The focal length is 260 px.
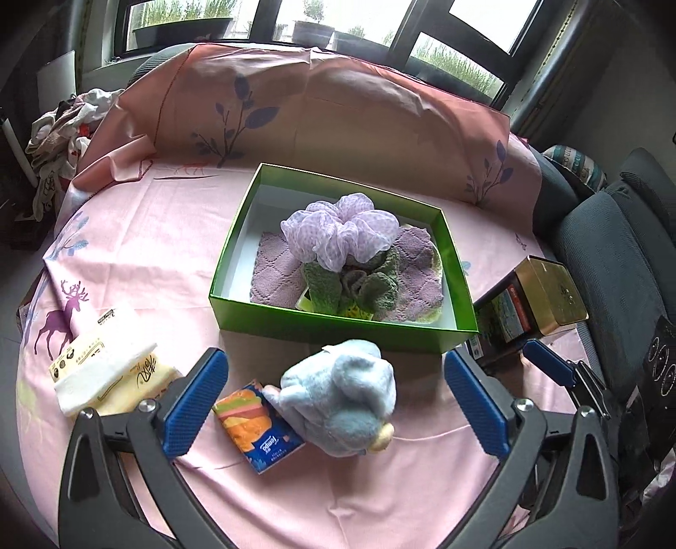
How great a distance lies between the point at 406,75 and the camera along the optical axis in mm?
451

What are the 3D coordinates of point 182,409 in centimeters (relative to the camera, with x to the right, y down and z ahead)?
(-5.2, 4.5, 6.6)

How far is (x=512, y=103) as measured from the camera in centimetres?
91.4

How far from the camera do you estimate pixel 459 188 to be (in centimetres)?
55.0

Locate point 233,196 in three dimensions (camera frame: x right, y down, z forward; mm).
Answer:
(-158, -120, 355)

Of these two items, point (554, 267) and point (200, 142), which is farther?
point (200, 142)

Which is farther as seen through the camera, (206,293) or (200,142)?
(200,142)

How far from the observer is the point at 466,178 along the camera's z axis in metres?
0.536

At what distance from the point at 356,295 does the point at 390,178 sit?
370 millimetres

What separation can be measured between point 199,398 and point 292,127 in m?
0.469

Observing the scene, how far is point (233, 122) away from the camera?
1.269 ft

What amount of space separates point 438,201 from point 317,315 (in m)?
0.432

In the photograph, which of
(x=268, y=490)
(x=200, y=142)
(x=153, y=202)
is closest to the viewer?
(x=268, y=490)

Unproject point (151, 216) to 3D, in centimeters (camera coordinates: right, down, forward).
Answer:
(-26.3, -8.4, 28.8)

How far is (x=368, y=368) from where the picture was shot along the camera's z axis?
0.600ft

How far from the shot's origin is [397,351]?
290 mm

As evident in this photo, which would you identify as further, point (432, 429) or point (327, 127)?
point (327, 127)

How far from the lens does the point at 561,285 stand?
9.36 inches

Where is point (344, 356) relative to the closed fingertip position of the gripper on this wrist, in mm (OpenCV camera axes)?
(4, 23, 49)

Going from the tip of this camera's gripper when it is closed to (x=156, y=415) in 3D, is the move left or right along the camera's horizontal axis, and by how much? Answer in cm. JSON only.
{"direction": "left", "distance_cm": 5.8}

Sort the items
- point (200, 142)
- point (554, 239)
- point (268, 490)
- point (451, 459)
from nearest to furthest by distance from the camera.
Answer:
point (268, 490), point (451, 459), point (200, 142), point (554, 239)

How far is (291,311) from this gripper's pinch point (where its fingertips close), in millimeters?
86

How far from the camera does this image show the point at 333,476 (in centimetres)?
19.2

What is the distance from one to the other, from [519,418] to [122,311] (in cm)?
27.6

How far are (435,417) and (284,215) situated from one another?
0.330 metres

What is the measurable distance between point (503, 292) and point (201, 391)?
319 millimetres

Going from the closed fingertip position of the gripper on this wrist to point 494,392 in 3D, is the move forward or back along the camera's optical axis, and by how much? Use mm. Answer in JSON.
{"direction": "back", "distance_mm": 59}
